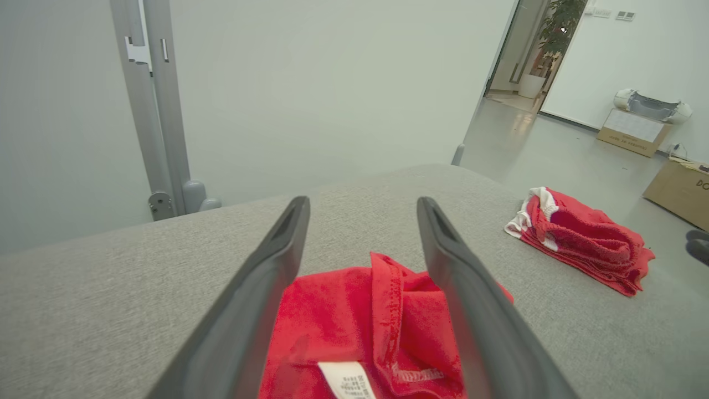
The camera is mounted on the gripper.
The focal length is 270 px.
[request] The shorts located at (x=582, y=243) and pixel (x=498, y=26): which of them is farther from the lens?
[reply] Probably pixel (x=498, y=26).
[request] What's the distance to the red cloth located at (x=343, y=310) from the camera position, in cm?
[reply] Depth: 15.2 cm.
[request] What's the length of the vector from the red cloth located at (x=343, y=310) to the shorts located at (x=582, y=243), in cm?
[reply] Around 29.2 cm, point to point.
